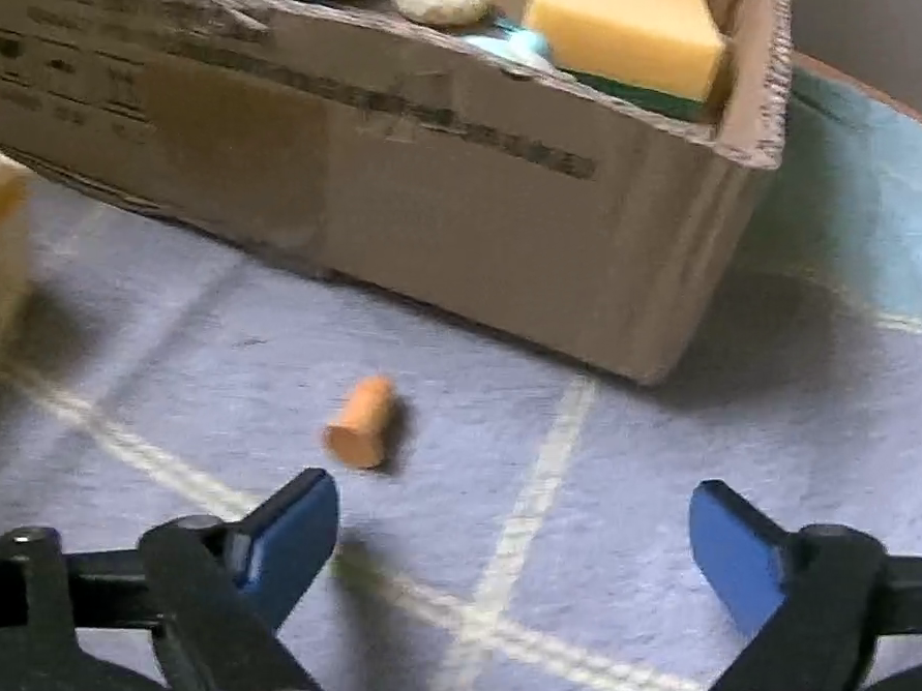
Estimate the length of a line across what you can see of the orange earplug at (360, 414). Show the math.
Real span: about 2.2 cm
Edge pixels: (350, 466), (368, 377)
Apparent span = sqrt((368 - 350)^2 + (466 - 377)^2) = 91 px
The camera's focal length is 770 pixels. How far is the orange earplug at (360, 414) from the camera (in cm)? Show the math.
Distance = focal length * real span / apparent span = 770 * 2.2 / 91 = 18.6 cm
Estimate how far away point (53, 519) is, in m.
0.146
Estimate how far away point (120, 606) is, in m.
0.080
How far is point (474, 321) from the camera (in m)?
0.215
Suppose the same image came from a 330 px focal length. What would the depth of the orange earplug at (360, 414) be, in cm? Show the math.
Distance = focal length * real span / apparent span = 330 * 2.2 / 91 = 8.0 cm
